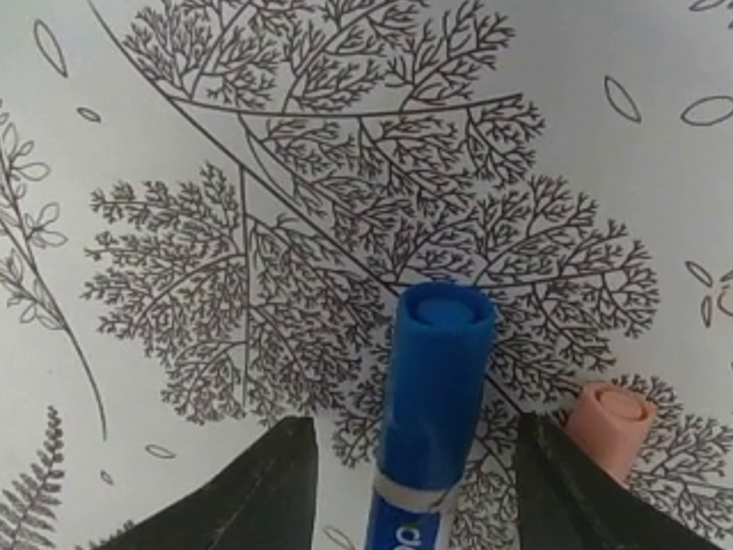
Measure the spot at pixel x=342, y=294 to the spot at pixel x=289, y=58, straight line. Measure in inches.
1.5 inches.
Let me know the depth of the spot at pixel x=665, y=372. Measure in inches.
5.6 inches.
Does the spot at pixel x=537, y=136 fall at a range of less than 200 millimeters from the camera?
Yes.
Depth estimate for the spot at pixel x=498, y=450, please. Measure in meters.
0.155 meters.
